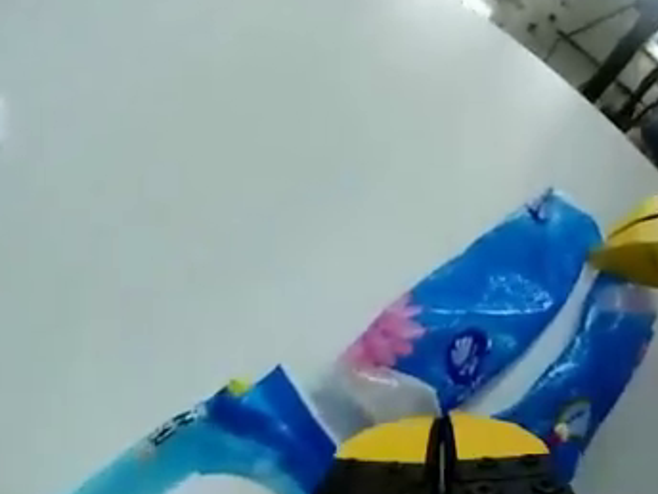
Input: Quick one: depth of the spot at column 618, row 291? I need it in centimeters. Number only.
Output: 14.1
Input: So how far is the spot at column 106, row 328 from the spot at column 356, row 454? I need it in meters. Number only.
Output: 0.132
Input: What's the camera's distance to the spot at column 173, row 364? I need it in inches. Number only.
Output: 6.3
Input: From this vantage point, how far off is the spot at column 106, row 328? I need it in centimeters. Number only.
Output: 16.2
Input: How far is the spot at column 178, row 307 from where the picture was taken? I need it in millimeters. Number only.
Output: 172
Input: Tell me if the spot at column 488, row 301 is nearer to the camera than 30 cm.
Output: yes
